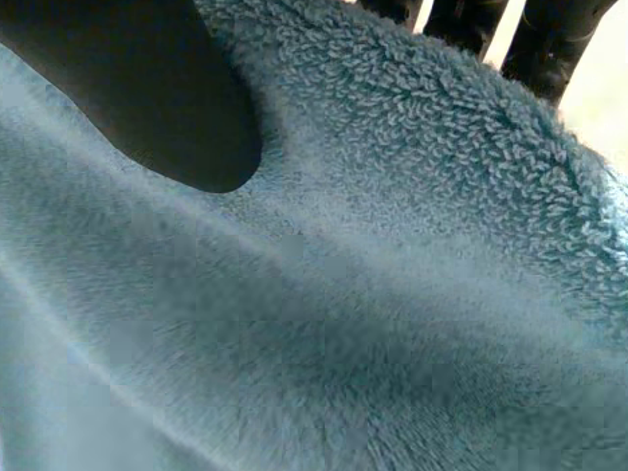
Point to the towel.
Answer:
(405, 295)

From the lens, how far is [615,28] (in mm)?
605

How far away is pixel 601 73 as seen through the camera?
594 millimetres

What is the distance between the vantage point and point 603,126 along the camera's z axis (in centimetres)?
57.4

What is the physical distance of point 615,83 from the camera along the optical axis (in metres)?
0.585
